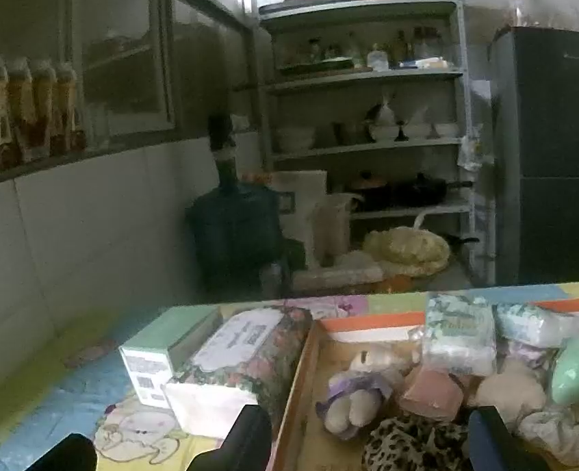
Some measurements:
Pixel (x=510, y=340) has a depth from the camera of 28 centimeters.
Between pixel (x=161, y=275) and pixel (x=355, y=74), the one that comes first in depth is pixel (x=161, y=275).
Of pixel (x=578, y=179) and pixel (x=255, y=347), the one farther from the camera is pixel (x=578, y=179).
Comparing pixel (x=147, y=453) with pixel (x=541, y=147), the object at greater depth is pixel (x=541, y=147).
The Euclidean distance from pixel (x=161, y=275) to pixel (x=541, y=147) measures 166 centimeters.
